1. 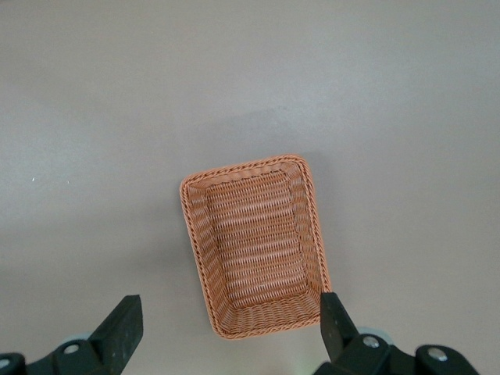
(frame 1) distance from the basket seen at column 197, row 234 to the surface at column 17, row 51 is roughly 50.6 cm
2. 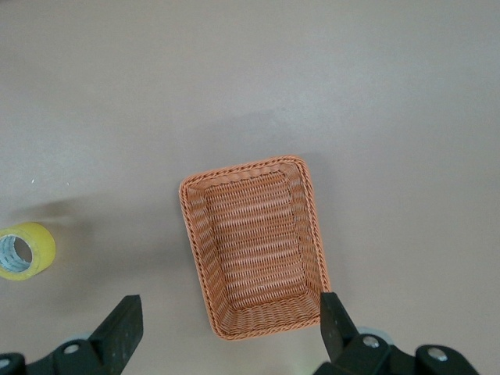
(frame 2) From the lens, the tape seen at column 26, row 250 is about 64.7 cm away.
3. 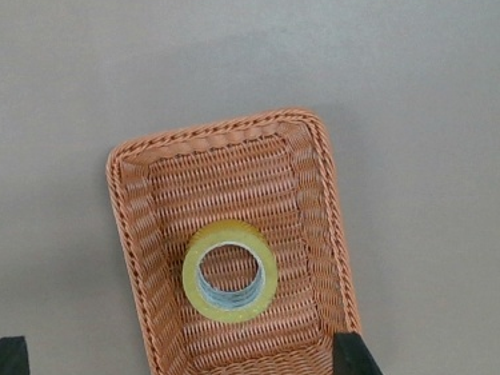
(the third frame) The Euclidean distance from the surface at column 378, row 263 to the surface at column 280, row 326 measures 14.4 cm.
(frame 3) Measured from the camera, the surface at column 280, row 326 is 66.3 cm away.
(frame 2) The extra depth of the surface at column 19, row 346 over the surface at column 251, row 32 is 10.8 cm.
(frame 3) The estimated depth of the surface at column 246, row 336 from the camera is 66.4 cm.
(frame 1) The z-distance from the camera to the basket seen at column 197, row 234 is 58.3 cm.
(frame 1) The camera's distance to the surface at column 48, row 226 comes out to 64.3 cm.
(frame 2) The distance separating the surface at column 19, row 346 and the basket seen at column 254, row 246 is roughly 58.5 cm.
